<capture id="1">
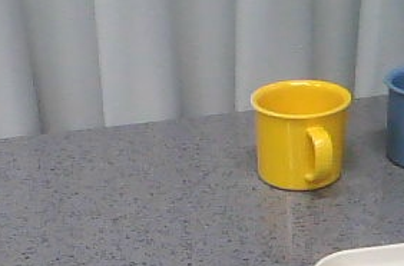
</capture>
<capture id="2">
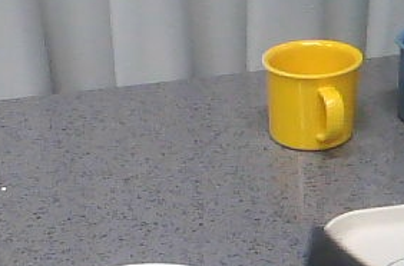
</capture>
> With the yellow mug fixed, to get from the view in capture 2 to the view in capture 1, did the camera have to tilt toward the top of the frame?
yes
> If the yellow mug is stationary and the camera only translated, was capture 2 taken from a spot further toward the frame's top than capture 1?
no
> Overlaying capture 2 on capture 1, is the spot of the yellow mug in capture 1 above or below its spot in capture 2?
below
